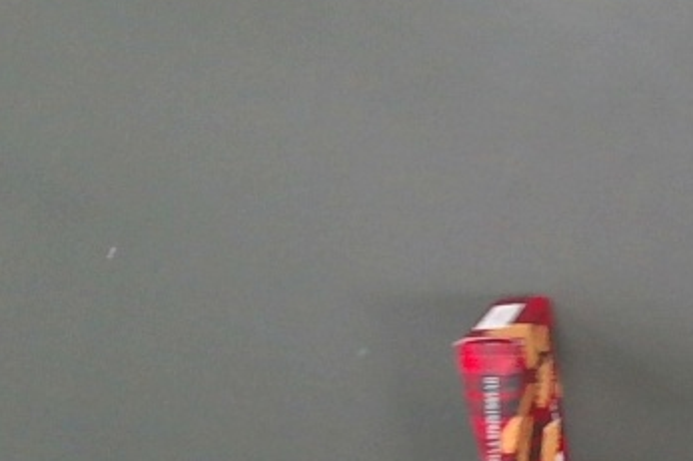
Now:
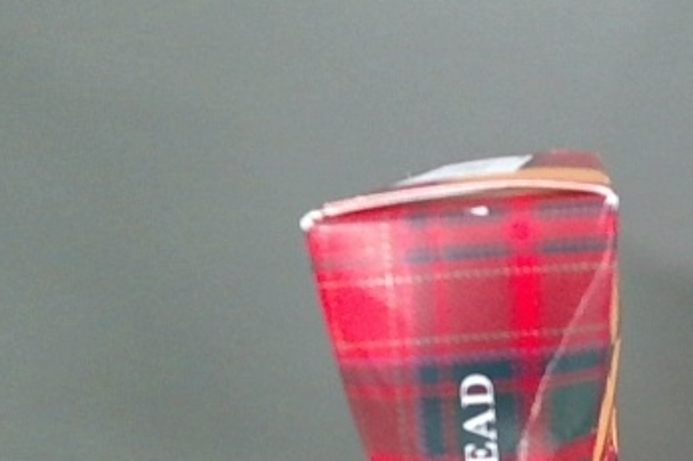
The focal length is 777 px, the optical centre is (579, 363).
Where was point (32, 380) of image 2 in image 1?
[415, 385]
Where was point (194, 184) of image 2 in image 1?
[621, 213]
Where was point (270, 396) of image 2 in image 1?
[647, 417]
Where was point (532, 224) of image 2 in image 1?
moved
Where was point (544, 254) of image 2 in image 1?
moved
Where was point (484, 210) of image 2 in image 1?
moved
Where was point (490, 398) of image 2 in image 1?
moved
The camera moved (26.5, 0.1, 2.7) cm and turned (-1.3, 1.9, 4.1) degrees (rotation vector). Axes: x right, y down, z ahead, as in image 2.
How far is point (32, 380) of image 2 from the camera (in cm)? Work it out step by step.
Match in image 1: (415, 385)
Lens distortion: small
With the camera's turn undone = (415, 385) rotated by (1.3, -1.9, -4.1) degrees = (389, 380)
Disparity in x = 389 - 32 = 357 px
Pixels from centre = 389 - 579 = -190 px
Depth = (focal length * move right - pixels from centre * move ahead) / disparity = (777 * 26.5 - (-190) * 2.7) / 357 = (20590.5 - (-513)) / 357 = 21103.5 / 357 = 59.1 cm
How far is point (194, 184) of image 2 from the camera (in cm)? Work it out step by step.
Match in image 1: (621, 213)
Lens distortion: small
With the camera's turn undone = (621, 213) rotated by (1.3, -1.9, -4.1) degrees = (584, 193)
Disparity in x = 584 - 194 = 390 px
Pixels from centre = 584 - 579 = 5 px
Depth = (focal length * move right - pixels from centre * move ahead) / disparity = (777 * 26.5 - 5 * 2.7) / 390 = (20590.5 - 13.5) / 390 = 20577 / 390 = 52.8 cm
